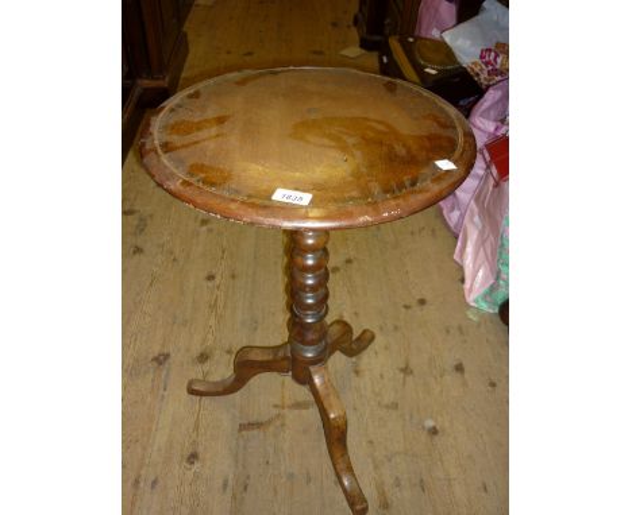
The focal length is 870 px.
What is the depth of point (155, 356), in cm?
185.2
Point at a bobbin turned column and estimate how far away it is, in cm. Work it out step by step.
Location: (308, 301)
Opposite edges: (305, 383), (309, 231)
Apparent size = √((309 − 305)² + (383 − 231)²) = 152 px
Actual size ≈ 27.7 cm
Distance from the camera = focal length × actual size / apparent size = 870 × 27.7 / 152 = 158.5 cm
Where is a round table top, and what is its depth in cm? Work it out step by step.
Location: (308, 148)
Opposite edges: (141, 146), (473, 151)
Apparent size = √((473 − 141)² + (151 − 146)²) = 332 px
Actual size ≈ 52.7 cm
Distance from the camera = focal length × actual size / apparent size = 870 × 52.7 / 332 = 138.1 cm
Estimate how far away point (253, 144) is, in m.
1.390
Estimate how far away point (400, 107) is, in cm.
149.7
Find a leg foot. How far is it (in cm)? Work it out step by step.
Location: (245, 370)
Opposite edges: (191, 394), (288, 349)
Apparent size = √((288 − 191)² + (394 − 349)²) = 107 px
Actual size ≈ 21.0 cm
Distance from the camera = focal length × actual size / apparent size = 870 × 21.0 / 107 = 170.7 cm
